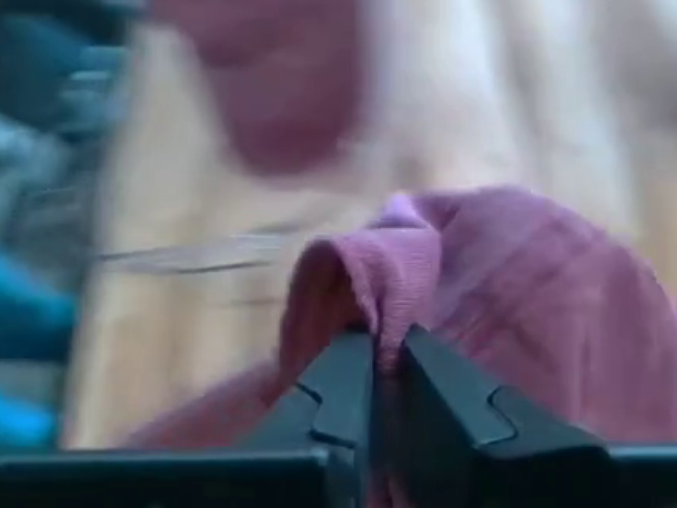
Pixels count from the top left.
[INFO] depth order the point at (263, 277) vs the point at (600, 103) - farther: the point at (263, 277)
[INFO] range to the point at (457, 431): 65 mm
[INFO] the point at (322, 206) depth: 325 mm
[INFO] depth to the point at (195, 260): 352 mm
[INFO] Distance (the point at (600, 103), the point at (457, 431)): 268 mm
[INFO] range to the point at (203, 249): 353 mm
